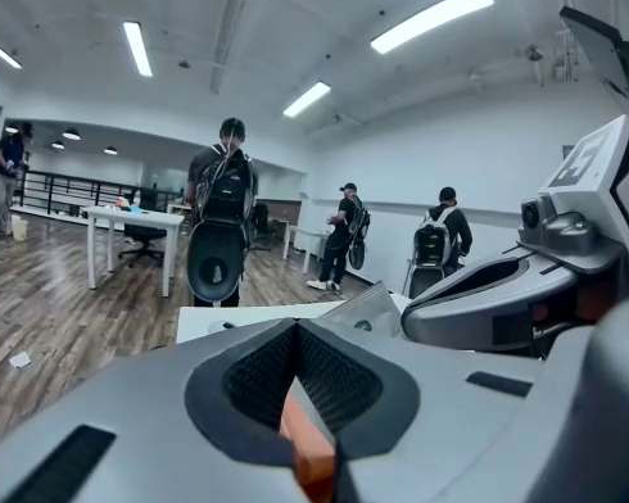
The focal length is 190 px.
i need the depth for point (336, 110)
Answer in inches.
119.1
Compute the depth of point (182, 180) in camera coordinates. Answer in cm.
382.8
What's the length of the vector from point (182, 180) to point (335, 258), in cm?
400.1
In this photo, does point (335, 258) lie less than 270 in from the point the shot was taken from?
Yes.
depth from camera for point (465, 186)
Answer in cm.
203.1
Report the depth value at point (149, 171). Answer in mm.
3304
